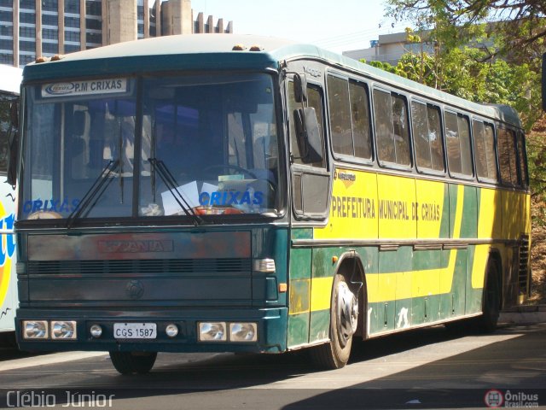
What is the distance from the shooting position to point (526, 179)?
20.2m

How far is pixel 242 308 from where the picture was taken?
10242mm

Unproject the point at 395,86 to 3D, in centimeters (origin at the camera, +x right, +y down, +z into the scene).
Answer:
(152, -147, 1409)

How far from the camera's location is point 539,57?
2309cm

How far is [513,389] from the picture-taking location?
32.4 feet

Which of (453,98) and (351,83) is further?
(453,98)

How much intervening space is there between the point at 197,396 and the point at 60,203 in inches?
90.7

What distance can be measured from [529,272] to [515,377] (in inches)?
363

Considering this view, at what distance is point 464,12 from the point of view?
824 inches

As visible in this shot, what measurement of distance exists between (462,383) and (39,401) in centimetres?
383

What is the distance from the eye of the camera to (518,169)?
19.7m

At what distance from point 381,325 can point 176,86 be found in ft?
13.6

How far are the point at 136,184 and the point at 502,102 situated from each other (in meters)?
22.8

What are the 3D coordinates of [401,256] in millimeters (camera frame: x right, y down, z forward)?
(1562, 628, 13820)

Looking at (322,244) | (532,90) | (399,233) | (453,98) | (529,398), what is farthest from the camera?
(532,90)

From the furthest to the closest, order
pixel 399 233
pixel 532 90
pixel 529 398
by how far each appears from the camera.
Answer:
1. pixel 532 90
2. pixel 399 233
3. pixel 529 398

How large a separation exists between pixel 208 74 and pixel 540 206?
19.8 meters

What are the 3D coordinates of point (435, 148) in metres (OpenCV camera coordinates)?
(2.20, -0.77, 15.38)

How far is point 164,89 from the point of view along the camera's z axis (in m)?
10.6

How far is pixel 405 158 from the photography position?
14.1 m

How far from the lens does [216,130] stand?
34.4 ft

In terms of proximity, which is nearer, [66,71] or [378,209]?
[66,71]

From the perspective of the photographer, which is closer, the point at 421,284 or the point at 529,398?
the point at 529,398
